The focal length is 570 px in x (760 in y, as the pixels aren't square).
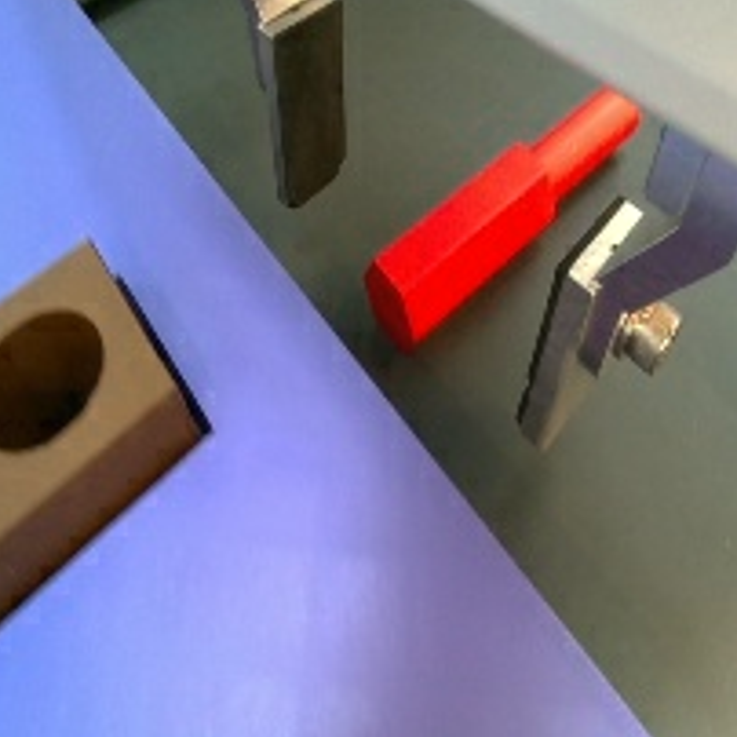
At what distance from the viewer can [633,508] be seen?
137 millimetres

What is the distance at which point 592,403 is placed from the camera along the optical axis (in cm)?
15.1

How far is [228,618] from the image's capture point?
77mm

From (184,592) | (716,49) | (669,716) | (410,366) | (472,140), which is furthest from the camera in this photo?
(472,140)

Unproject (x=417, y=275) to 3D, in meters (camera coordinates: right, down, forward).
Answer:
(0.013, -0.018, 0.147)

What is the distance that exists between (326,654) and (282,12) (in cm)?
12.2

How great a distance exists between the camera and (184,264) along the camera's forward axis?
4.17 inches

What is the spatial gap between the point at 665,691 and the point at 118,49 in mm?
249

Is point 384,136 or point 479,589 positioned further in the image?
point 384,136

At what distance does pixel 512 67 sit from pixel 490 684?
189 millimetres

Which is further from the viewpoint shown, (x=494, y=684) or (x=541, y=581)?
(x=541, y=581)

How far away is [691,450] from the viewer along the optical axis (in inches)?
5.65

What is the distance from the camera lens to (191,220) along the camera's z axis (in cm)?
11.1

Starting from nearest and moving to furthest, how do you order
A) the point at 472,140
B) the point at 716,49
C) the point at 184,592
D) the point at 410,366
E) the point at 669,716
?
the point at 716,49 → the point at 184,592 → the point at 669,716 → the point at 410,366 → the point at 472,140

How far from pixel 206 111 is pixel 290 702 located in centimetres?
18.2

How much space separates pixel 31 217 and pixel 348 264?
8.7 centimetres

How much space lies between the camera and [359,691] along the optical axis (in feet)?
0.236

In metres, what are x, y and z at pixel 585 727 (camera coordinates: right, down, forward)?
(0.027, 0.033, 0.069)

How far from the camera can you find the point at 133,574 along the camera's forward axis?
0.263 feet

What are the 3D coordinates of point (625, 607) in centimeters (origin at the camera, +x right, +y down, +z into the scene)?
(5.9, 4.1, 12.7)

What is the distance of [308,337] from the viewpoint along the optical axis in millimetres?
97

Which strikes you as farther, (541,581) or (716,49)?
(541,581)

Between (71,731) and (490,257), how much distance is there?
12.6 cm
